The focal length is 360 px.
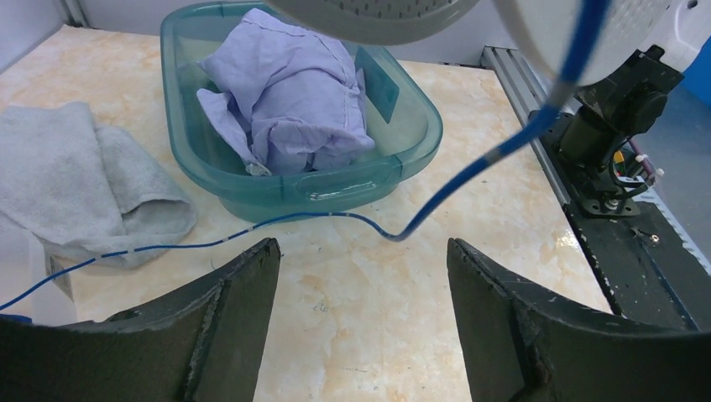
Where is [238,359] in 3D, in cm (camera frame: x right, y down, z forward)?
(-3.3, 4.5, 10.4)

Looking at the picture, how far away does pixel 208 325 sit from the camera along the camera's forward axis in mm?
83

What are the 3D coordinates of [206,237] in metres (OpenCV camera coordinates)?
(-0.138, 0.034, 0.337)

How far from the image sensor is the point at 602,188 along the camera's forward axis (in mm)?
414

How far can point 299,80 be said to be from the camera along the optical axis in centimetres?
38.0

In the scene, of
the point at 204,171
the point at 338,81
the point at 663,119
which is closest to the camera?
the point at 204,171

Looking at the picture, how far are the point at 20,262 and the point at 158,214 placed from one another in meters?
0.098

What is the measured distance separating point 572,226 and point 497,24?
1.432 ft

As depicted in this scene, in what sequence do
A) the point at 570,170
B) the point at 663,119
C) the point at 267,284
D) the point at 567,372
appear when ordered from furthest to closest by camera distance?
the point at 663,119 → the point at 570,170 → the point at 267,284 → the point at 567,372

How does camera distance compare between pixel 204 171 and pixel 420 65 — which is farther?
pixel 420 65

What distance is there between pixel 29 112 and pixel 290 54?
12.45 inches

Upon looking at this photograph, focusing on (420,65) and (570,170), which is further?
(420,65)

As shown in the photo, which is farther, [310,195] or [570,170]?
[570,170]

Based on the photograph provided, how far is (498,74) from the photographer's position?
2.018 feet

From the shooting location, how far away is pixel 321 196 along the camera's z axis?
0.291 meters

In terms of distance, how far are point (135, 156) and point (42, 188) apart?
74mm

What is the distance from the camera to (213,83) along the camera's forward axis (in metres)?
0.453

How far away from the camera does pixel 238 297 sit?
10.2 cm

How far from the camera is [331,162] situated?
377mm

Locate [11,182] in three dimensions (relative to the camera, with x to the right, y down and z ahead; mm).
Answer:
(-284, -15, 301)

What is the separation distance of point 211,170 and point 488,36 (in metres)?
0.599

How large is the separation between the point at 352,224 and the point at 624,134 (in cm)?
31.6

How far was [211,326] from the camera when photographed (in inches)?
3.31
